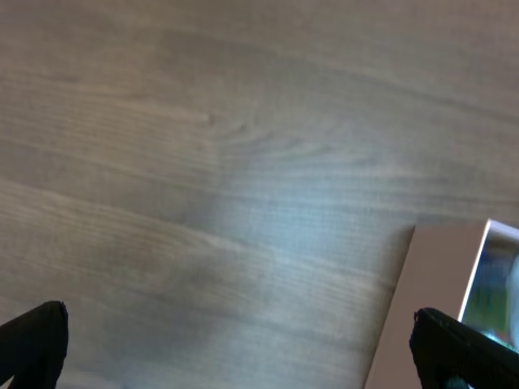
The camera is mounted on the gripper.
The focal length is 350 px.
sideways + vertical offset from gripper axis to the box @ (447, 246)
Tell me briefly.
Go 0.181 m right and 0.104 m down.
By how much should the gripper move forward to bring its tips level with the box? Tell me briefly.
Still 0.186 m.
